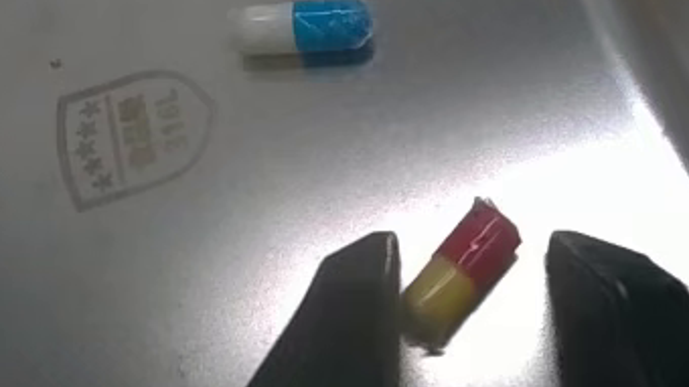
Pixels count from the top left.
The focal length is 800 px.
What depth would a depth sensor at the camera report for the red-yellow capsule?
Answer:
10.1 cm
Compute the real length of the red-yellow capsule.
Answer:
2.0 cm
